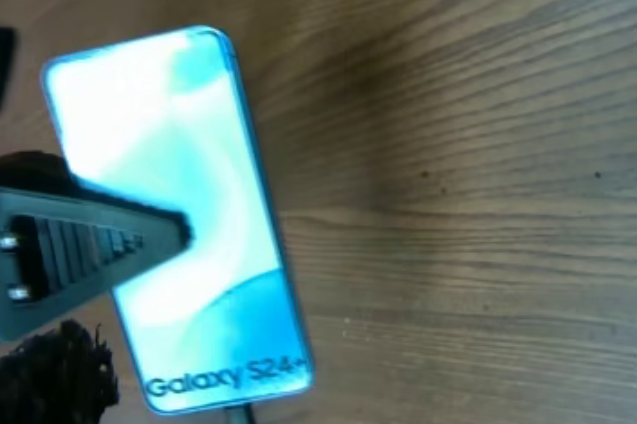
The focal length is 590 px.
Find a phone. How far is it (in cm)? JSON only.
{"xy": [143, 94], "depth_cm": 23.2}
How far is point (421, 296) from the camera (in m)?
0.382
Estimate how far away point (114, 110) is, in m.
0.232
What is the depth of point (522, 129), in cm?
32.4
